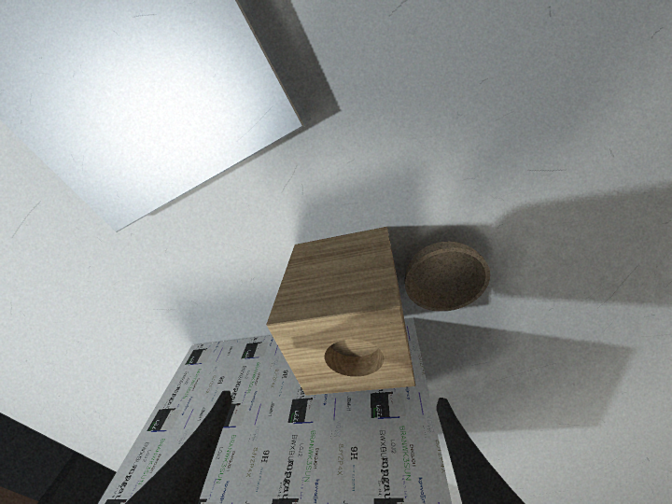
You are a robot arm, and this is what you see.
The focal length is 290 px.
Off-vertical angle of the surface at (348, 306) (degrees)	0
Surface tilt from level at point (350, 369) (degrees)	90
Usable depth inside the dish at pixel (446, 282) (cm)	1.3
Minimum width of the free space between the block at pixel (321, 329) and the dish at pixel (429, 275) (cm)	0.4
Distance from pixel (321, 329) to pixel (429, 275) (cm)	10.0
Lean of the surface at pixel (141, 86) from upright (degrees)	90
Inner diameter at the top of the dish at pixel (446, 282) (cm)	4.8
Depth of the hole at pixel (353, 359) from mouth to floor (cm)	1.3
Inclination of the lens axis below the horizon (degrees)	56
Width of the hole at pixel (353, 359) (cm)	3.1
